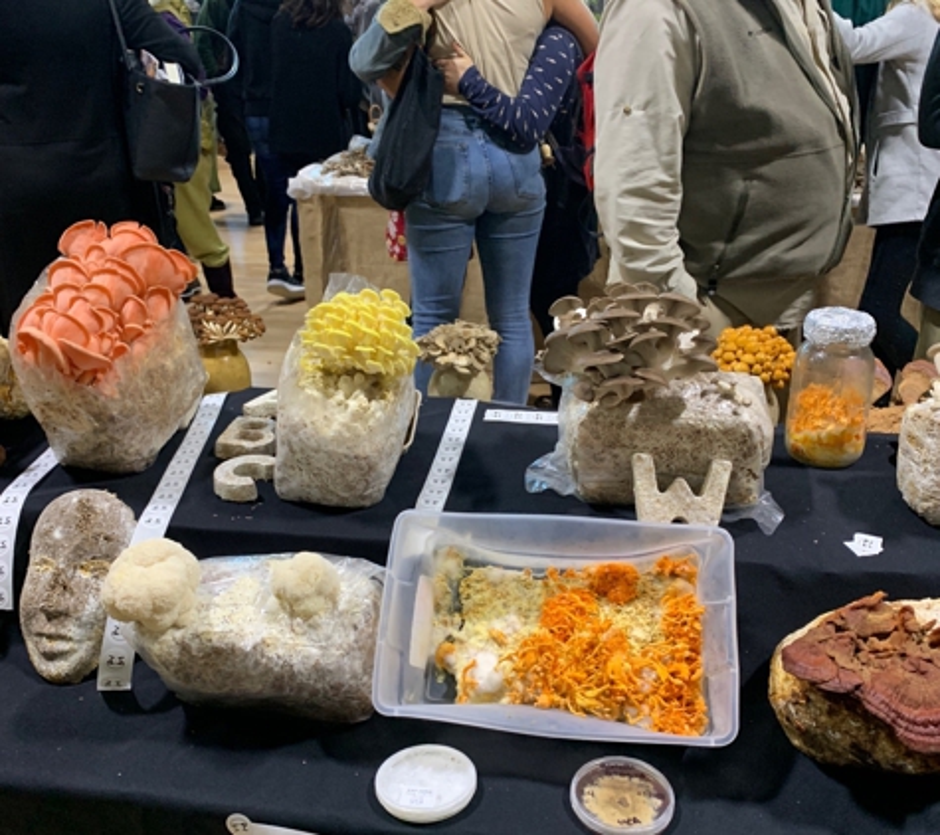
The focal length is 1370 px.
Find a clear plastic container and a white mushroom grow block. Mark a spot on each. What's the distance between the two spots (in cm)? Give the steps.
Clear plastic container: pixel (539, 555), depth ≈ 145.1 cm
White mushroom grow block: pixel (671, 438), depth ≈ 146.1 cm
Gap in the image plane ≈ 18.8 cm
Depth gap = 146.1 − 145.1 = 1.0 cm
Straight-line distance = √(gap in the image plane² + depth gap²) = √(18.8² + 1.0²) = 18.8 cm
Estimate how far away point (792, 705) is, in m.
1.312
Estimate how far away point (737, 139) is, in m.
1.762
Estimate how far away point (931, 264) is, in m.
1.898
